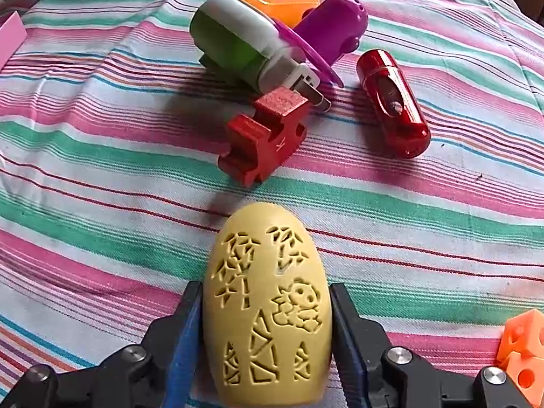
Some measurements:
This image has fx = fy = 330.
How wide is the yellow carved egg where the fingers would close on it? Give it in millimeters. Answer: 41
What's the camera's distance to the yellow carved egg? Give it in millimeters. Answer: 96
Pick the farther one: the red capsule or the red block. Answer: red capsule
Roughly how far is the red capsule at column 396, row 108 from the yellow carved egg at column 267, row 313 in the actual scene? Give it in millimeters. Answer: 120
